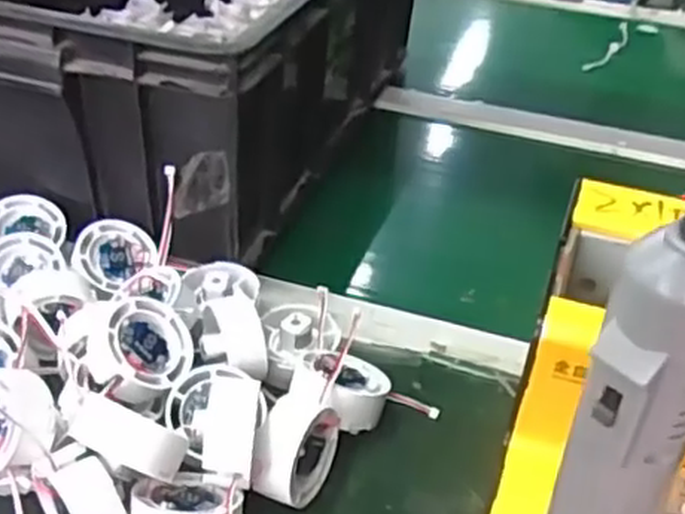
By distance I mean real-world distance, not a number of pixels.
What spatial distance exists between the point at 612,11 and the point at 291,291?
0.694 metres

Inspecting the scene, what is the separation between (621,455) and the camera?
22.7 centimetres

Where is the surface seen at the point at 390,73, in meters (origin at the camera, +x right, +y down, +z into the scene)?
(0.047, -0.180, 0.874)

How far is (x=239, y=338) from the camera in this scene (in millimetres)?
479

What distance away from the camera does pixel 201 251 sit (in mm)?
570

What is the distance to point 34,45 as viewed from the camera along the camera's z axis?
1.667ft

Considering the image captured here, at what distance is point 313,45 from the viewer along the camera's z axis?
0.620 metres

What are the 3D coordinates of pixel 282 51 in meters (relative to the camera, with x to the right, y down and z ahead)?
(-0.039, -0.129, 0.556)

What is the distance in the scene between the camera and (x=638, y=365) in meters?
0.209

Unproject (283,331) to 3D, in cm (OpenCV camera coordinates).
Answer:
(-3.6, 4.6, 50.8)

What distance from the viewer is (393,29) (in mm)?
863

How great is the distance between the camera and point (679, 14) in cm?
106.3

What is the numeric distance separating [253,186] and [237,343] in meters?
0.143

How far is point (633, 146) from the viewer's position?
80.4 cm
